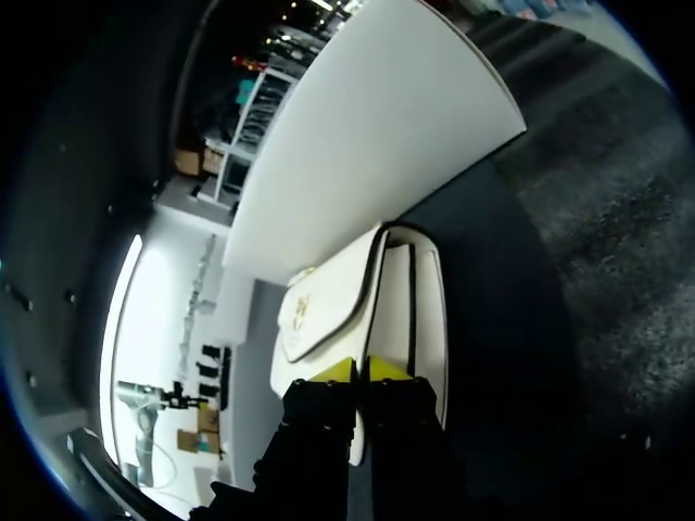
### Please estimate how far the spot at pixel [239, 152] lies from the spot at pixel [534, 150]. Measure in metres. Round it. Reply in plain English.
The spot at pixel [239, 152] and the spot at pixel [534, 150] are 3.2 meters apart.

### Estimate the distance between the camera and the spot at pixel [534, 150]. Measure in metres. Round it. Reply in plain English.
Along the camera's viewing axis, the spot at pixel [534, 150] is 0.1 meters out.

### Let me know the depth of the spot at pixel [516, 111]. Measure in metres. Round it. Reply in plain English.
Seen from the camera, the spot at pixel [516, 111] lies at a depth of 0.1 meters.

